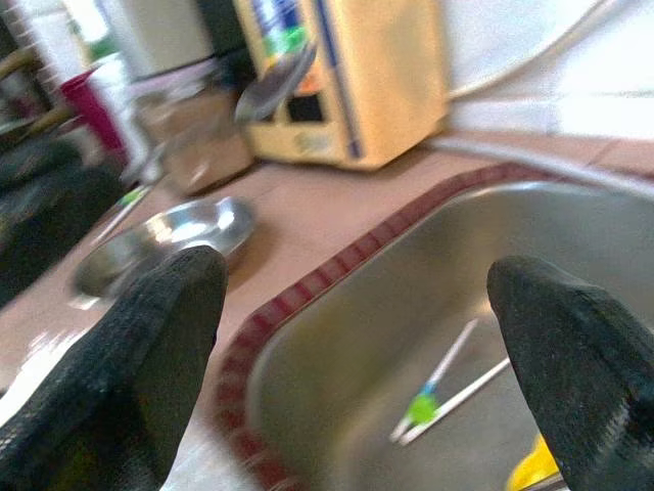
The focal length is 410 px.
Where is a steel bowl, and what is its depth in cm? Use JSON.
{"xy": [221, 225], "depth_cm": 39.5}
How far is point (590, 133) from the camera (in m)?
0.38
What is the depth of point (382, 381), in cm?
36.3
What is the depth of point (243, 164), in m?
0.53
